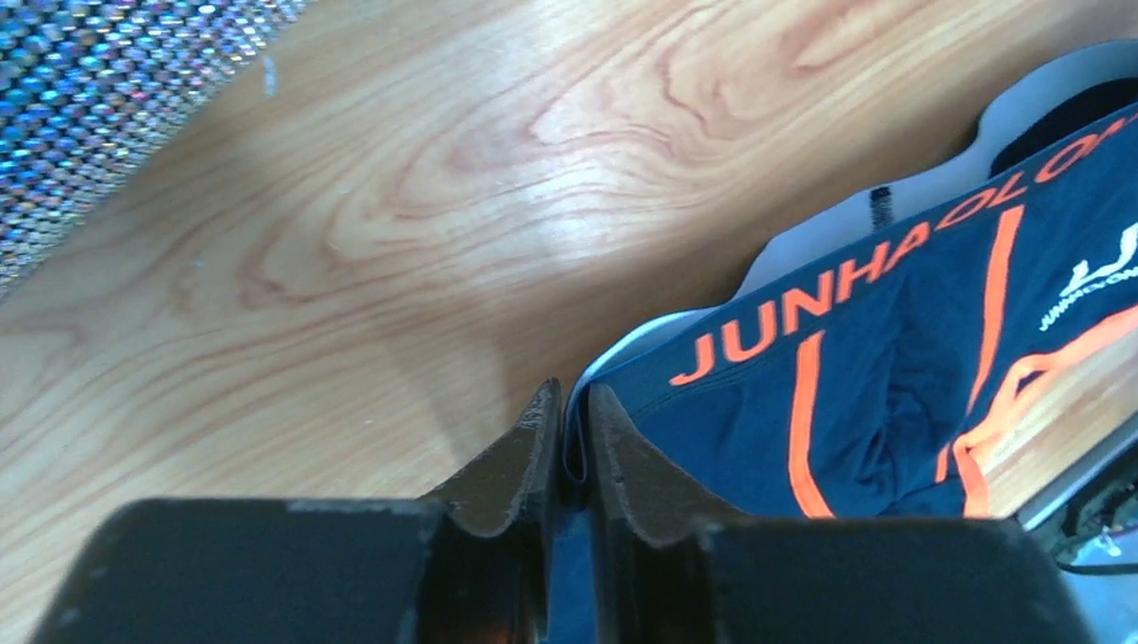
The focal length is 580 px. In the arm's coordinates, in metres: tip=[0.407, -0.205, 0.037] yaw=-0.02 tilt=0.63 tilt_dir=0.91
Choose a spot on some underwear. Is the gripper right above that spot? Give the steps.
Underwear: pixel (831, 395)
Going straight down, the gripper lands at: (538, 354)
Gap right in the image ~ 0.119 m
Gap up in the image ~ -0.036 m
Image right, in the arm's axes = (cos(yaw), sin(yaw)) = (cos(-0.02), sin(-0.02)) = (1.000, -0.020)
Image up, in the arm's axes = (-sin(yaw), cos(yaw)) = (0.020, 1.000)
Move = gap right * image right + gap up * image up = 0.119 * (1.000, -0.020) + (-0.036) * (0.020, 1.000) = (0.118, -0.038) m
New position = tip + move = (0.407, -0.205) + (0.118, -0.038) = (0.525, -0.243) m
Distance to move = sqrt(0.118**2 + (-0.038)**2) = 0.124 m
Lined up (within 0.02 m)? 0.124 >= 0.02, so no
